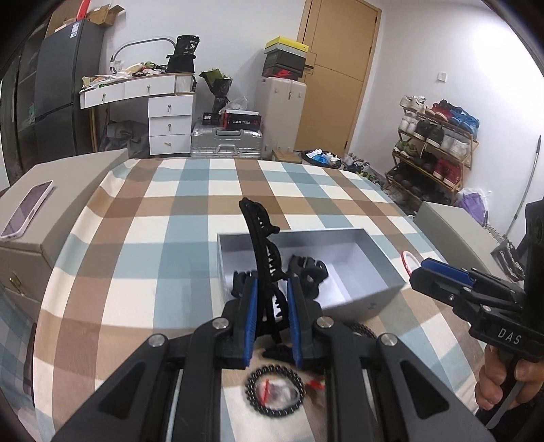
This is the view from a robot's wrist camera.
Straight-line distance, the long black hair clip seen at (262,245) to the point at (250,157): 135 centimetres.
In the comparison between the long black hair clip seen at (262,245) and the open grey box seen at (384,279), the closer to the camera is the long black hair clip.
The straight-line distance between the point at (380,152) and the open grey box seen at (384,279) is 216 centimetres.
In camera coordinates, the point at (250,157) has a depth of 137 centimetres.
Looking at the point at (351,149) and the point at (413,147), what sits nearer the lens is the point at (413,147).
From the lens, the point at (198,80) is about 139 centimetres away.
